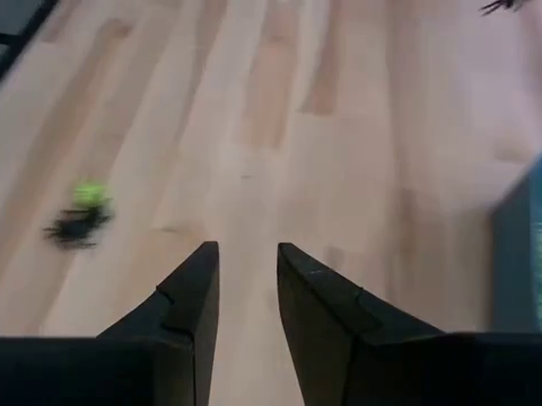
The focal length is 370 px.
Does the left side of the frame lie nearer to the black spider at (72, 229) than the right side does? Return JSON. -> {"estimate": "yes"}
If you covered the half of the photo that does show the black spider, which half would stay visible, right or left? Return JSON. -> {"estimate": "right"}
